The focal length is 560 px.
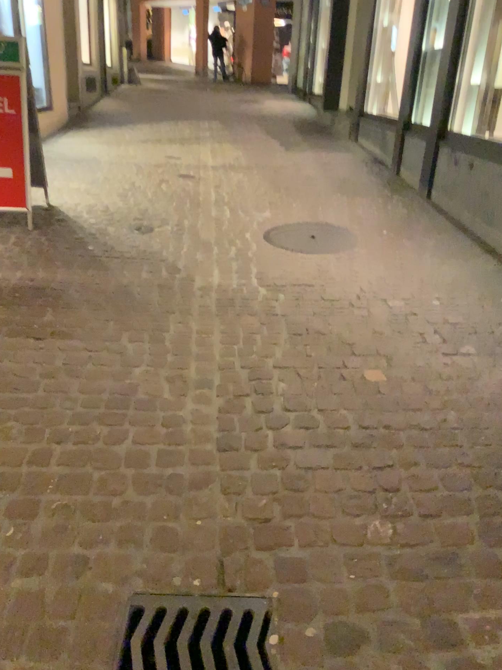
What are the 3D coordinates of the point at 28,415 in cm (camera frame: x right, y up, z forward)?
(-81, -29, 205)

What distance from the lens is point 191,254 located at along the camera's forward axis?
368 cm

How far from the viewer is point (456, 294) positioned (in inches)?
127

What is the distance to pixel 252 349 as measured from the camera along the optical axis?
8.52 ft

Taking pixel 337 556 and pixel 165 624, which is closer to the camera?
pixel 165 624

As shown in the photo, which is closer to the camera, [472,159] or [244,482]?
[244,482]

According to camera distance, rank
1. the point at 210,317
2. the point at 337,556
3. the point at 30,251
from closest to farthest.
1. the point at 337,556
2. the point at 210,317
3. the point at 30,251

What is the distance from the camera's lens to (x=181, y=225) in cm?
422

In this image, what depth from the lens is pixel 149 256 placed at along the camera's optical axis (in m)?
3.58

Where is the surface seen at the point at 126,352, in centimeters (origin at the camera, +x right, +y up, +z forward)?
(-56, -8, 250)

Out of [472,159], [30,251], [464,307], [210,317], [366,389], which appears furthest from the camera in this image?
[472,159]

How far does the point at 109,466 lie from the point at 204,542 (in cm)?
44

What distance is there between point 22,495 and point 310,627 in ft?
3.05

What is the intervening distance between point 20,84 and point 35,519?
3.06m

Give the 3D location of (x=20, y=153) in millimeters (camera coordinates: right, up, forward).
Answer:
(-1543, 1210, 3720)

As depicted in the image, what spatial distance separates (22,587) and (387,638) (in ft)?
3.01

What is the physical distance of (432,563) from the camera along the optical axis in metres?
1.55

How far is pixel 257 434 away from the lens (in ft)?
6.73

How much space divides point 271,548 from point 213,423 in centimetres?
60

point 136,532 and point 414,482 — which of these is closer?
point 136,532

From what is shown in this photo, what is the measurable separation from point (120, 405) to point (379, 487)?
100cm

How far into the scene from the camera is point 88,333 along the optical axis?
2.63 meters

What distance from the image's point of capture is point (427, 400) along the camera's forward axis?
2.25 m
